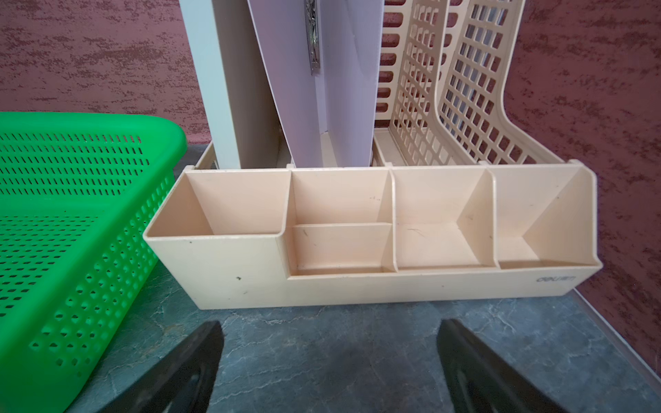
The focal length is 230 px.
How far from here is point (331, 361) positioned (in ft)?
0.575

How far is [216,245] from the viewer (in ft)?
0.462

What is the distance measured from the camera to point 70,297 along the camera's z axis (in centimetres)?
13.7

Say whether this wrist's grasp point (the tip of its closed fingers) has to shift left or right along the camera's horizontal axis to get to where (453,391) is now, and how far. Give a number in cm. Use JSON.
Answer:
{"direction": "right", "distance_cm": 4.5}

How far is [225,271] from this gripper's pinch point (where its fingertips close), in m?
0.095

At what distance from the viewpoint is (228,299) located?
0.613ft

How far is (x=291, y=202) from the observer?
17.9cm

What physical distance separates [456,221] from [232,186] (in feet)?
0.685

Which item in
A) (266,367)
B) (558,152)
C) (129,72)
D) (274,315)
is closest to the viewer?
(266,367)

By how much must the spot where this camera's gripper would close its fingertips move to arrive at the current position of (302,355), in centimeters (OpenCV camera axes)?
(-1.9, 5.8, 8.3)

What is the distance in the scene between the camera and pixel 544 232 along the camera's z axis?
0.721ft

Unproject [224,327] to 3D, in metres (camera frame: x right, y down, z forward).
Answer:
(-0.084, 0.096, 0.192)

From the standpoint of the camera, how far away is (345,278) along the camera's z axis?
17.2 centimetres

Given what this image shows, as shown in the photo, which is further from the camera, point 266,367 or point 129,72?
point 129,72

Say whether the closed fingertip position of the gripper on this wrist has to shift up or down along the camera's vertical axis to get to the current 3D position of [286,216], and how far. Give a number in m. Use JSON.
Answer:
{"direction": "up", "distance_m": 0.043}

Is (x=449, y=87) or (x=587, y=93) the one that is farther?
(x=449, y=87)

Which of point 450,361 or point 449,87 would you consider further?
point 449,87

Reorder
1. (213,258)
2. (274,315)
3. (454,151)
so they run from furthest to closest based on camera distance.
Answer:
(454,151), (274,315), (213,258)

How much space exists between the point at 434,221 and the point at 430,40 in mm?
203

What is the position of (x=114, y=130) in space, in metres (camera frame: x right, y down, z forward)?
(-0.215, -0.070, 0.235)

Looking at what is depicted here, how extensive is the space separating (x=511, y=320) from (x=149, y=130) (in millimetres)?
368

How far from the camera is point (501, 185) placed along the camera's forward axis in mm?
196

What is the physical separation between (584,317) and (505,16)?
0.300m

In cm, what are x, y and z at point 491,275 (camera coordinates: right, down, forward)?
(12.7, 5.1, 17.8)

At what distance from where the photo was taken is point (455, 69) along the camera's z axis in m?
0.352

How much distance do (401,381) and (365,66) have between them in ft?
0.714

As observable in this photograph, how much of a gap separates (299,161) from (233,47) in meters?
0.086
